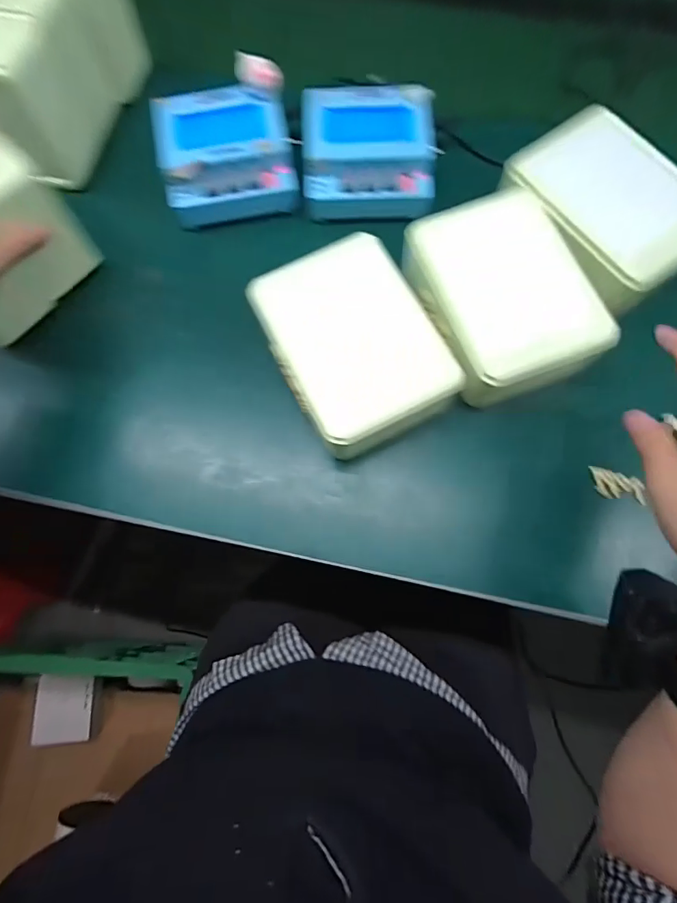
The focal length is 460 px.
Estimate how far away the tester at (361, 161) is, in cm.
39.8
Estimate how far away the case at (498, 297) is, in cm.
35.2
